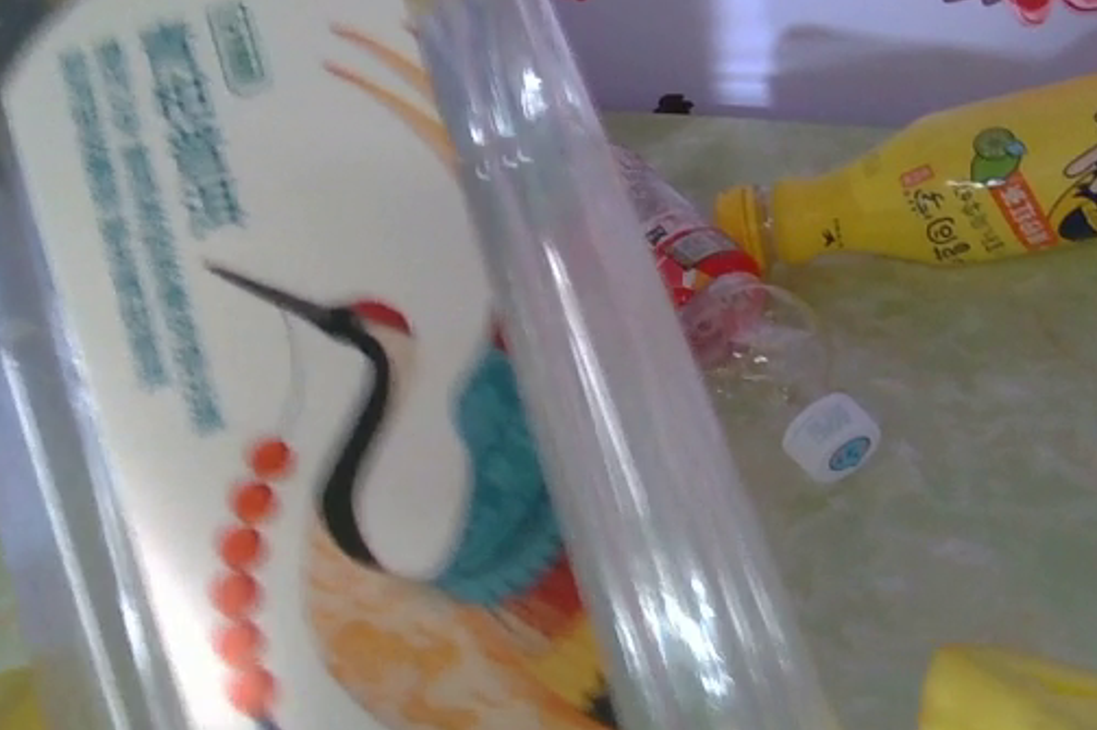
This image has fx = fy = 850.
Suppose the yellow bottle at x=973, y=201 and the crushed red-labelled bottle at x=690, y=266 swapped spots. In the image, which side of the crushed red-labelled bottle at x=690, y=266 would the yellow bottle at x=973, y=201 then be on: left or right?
left

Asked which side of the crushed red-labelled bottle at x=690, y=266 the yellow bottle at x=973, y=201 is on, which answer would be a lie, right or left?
left

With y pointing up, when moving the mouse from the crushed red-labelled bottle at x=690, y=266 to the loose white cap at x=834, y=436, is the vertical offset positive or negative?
negative

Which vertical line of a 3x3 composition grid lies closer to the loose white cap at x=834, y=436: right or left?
right

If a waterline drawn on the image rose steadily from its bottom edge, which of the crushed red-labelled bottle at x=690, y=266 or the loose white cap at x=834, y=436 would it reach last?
the crushed red-labelled bottle

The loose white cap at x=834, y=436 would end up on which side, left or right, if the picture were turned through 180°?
left

